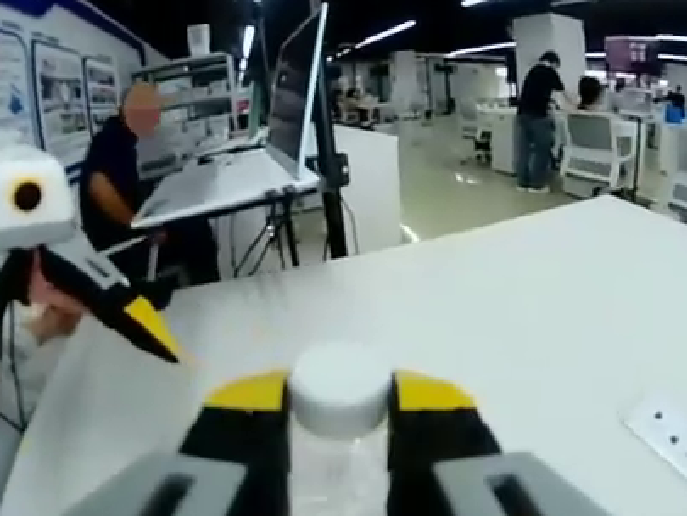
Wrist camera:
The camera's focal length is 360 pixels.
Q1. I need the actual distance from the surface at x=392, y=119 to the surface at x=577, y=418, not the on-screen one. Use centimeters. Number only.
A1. 552.6

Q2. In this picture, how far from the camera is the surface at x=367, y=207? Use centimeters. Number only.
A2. 202.1

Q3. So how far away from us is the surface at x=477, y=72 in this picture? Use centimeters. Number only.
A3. 495.6

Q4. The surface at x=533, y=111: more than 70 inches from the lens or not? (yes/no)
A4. yes

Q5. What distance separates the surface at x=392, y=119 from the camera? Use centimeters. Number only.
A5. 523.6

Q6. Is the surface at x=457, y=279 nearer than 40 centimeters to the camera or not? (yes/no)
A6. no

